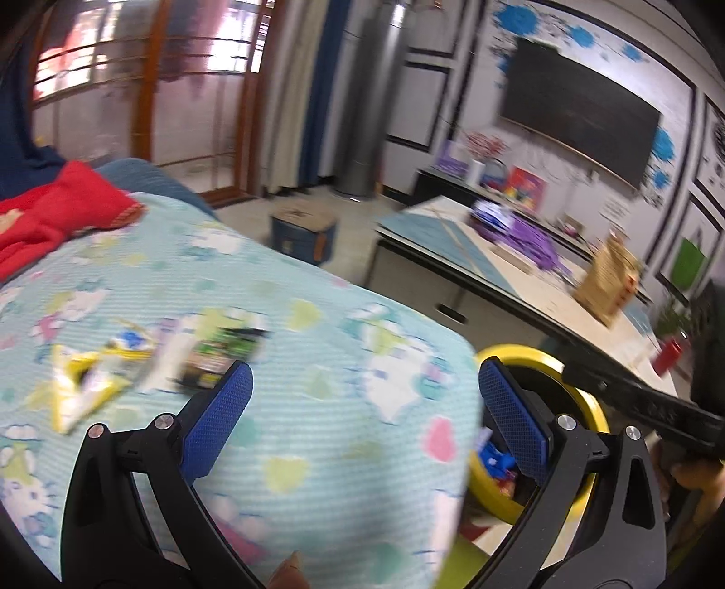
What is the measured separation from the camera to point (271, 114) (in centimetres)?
160.0

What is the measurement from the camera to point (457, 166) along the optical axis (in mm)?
1930

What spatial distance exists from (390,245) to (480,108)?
5.792ft

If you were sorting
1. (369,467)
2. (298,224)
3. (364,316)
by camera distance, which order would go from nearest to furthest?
1. (369,467)
2. (364,316)
3. (298,224)

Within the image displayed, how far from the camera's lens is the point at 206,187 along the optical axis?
1702mm

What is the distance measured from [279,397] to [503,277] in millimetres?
741

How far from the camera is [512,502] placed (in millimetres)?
180

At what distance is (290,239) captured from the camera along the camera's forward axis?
4.002 ft

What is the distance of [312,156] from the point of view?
1937mm

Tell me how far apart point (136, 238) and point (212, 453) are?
38.1 centimetres

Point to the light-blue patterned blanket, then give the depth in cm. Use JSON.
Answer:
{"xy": [317, 363], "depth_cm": 22.1}

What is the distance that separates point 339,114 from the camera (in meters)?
2.038

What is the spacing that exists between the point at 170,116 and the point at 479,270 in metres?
1.855

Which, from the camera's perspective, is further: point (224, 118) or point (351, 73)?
point (351, 73)

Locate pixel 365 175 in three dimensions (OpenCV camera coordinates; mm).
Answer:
(33, -949, 2202)

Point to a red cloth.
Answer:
(55, 218)

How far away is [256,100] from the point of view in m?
1.559

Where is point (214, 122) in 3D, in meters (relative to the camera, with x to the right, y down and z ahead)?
(-1.001, -1.126, 1.452)

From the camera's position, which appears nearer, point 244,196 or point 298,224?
point 298,224
